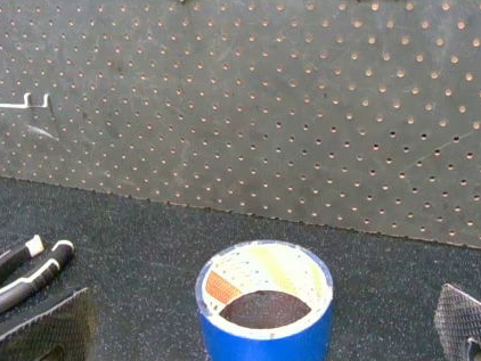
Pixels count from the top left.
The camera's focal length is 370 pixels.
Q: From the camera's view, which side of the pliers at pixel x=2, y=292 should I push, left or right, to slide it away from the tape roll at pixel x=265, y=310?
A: right
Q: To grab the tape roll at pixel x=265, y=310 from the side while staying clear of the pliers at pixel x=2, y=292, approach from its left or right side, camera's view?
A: right
